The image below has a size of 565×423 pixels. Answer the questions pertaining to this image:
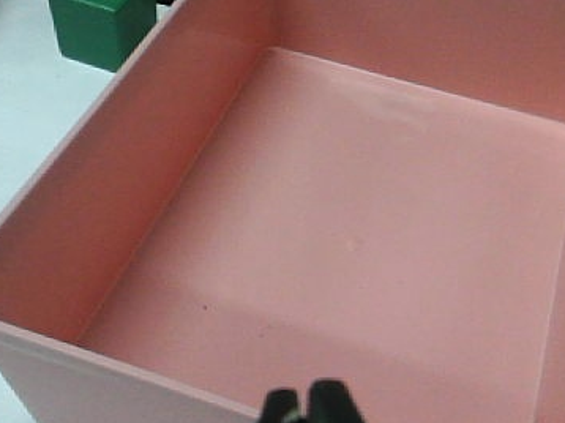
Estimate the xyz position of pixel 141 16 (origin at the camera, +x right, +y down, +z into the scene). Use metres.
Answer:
(-0.092, -0.127, 0.513)

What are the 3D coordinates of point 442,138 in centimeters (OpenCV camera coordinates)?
(10.1, -4.6, 49.1)

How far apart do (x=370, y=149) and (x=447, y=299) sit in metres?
0.116

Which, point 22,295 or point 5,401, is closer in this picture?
point 22,295

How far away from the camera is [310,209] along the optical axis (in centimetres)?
44.5

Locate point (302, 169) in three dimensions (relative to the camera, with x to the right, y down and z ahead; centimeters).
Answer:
(1.2, -2.5, 46.6)

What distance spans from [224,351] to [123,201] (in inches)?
3.54

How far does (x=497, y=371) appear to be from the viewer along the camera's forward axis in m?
0.381

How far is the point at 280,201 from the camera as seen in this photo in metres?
0.448

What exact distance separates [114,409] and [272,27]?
313 mm

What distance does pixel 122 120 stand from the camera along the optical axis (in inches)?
14.47

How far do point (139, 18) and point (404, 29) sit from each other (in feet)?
0.562

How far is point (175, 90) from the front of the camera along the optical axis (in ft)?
1.367

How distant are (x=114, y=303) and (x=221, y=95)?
0.154 meters

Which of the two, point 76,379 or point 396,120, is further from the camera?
point 396,120

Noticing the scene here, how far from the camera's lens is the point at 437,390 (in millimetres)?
372

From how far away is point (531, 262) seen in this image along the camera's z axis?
42.7cm

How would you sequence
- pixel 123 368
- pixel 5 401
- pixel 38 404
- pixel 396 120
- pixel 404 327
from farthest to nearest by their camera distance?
pixel 396 120 > pixel 404 327 > pixel 5 401 > pixel 38 404 > pixel 123 368

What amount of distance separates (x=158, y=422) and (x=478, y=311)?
19.1cm

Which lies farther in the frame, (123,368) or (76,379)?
(76,379)

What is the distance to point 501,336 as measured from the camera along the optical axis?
1.293 feet

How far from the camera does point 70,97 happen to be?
1.650ft

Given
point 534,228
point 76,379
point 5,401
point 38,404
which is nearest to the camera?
point 76,379
